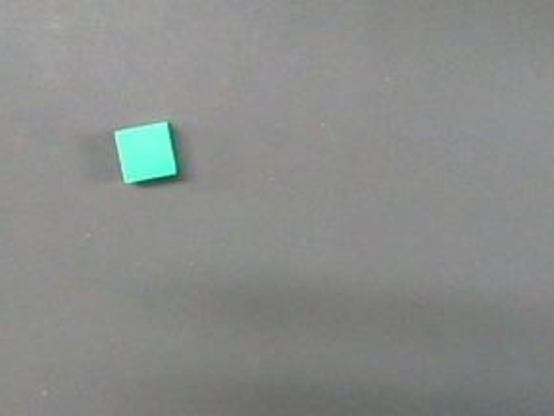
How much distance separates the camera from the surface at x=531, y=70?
55.1 cm

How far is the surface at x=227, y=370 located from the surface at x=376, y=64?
24.5 cm

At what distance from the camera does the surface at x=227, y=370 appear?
55.3 cm

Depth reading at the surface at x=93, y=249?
53.1 cm

